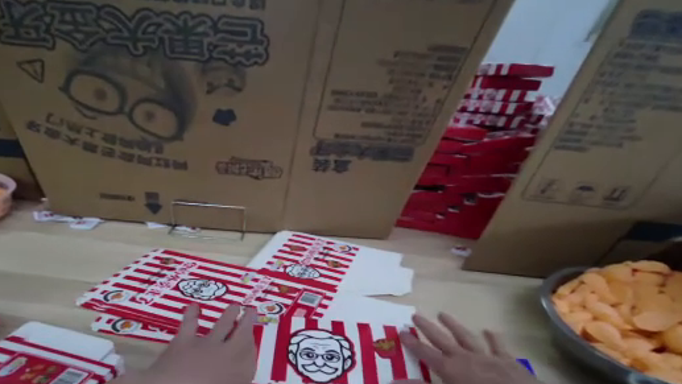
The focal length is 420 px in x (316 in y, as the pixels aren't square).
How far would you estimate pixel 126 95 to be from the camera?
0.66 m

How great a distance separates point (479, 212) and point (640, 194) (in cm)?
26.8

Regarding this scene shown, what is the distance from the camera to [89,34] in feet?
1.99

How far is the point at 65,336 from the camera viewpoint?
0.41 m

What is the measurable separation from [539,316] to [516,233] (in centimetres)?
19.1

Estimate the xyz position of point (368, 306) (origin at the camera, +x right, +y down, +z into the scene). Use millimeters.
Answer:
(47, 234, 630)

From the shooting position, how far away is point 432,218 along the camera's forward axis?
3.243 ft

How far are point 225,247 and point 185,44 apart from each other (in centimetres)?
40.3

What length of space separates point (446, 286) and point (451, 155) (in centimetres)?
35.5

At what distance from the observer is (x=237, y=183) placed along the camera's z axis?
77.8cm

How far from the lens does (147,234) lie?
0.77 meters

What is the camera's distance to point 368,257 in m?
0.79

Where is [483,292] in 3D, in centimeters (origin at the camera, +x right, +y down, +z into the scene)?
(24.3, 22.9, 72.6)

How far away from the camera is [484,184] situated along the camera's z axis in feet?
3.10

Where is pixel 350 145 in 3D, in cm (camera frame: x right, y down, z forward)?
(1.0, -8.9, 75.4)

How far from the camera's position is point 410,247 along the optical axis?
0.88 meters
